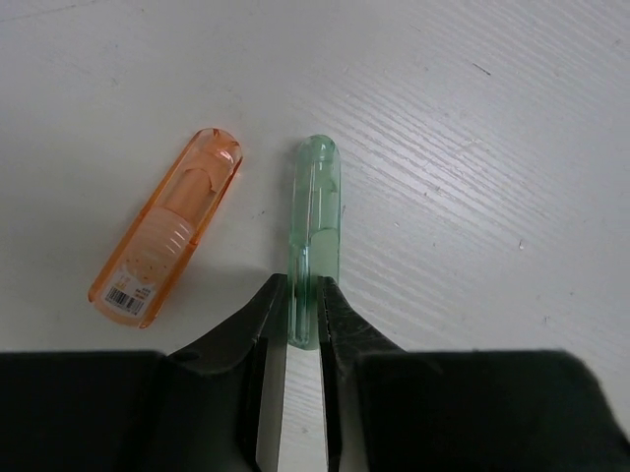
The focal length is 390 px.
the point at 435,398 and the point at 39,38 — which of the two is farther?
the point at 39,38

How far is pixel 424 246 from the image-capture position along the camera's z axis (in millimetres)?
175

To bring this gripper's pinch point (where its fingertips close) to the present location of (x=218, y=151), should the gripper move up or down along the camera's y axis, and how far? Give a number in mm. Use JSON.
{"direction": "up", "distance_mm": 51}

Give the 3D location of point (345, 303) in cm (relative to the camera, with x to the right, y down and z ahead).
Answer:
(0.8, 1.8, 11.1)

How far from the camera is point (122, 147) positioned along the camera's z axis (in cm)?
15.1

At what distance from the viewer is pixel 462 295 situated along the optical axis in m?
0.181

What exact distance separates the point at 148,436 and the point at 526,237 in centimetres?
18.8

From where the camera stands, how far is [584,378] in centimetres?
3.4

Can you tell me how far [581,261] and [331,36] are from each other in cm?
15.9

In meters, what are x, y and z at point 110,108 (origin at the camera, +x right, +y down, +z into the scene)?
(-0.081, -0.052, 0.149)

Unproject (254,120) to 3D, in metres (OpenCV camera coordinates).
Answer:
(-0.026, -0.050, 0.157)

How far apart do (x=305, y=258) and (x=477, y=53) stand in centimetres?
11.7

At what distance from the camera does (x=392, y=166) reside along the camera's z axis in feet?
0.552

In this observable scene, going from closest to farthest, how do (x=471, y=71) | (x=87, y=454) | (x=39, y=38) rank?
(x=87, y=454) → (x=39, y=38) → (x=471, y=71)

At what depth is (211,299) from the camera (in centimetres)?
16.4

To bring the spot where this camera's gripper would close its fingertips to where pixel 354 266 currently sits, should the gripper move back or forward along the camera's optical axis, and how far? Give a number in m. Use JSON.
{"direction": "forward", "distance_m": 0.022}

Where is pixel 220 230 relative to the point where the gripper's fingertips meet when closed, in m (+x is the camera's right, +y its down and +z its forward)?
(-0.035, -0.021, 0.012)

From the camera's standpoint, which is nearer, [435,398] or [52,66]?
[435,398]

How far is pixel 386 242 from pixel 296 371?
0.232ft

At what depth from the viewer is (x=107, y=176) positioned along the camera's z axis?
0.152 metres

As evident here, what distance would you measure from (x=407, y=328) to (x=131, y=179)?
0.136m

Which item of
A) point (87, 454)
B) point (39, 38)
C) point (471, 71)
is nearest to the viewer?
point (87, 454)

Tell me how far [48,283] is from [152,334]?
0.149 feet

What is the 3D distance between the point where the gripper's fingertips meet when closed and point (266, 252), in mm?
25

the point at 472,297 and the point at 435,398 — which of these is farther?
the point at 472,297

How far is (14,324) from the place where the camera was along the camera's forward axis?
154 mm

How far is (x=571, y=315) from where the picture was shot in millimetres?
192
